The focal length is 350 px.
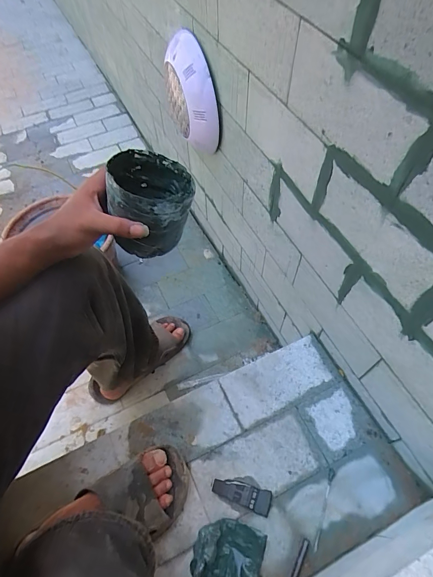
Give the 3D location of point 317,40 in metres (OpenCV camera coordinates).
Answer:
(0.106, -0.262, 0.368)

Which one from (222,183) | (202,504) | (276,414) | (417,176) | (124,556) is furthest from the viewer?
(222,183)

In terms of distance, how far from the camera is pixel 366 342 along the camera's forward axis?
20.08 inches

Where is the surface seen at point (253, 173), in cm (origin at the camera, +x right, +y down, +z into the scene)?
(6.7, -20.7, 62.9)

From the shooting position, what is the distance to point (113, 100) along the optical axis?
1540mm

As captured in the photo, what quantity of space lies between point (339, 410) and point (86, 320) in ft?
1.426

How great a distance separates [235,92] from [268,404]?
0.521m

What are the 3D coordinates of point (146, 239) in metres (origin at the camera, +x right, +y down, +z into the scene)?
(-0.077, -0.054, 0.387)

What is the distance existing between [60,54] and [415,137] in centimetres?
216.3

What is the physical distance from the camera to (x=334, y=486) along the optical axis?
53.5 cm

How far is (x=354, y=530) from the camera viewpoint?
0.505 m

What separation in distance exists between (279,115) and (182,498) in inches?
22.36

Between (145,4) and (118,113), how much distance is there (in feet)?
2.519

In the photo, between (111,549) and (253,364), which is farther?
(253,364)

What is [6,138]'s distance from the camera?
145.5 cm

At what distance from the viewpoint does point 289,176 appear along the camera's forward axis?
20.44 inches

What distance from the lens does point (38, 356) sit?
42.8 centimetres

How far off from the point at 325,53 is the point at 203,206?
66.0 centimetres

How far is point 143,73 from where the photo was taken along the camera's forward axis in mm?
1044

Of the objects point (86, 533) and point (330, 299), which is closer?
point (86, 533)

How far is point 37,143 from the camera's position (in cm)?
143.1

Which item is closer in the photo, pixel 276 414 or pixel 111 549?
pixel 111 549

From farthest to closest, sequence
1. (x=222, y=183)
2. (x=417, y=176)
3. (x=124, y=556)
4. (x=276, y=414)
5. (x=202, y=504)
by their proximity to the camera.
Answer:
(x=222, y=183), (x=276, y=414), (x=202, y=504), (x=124, y=556), (x=417, y=176)
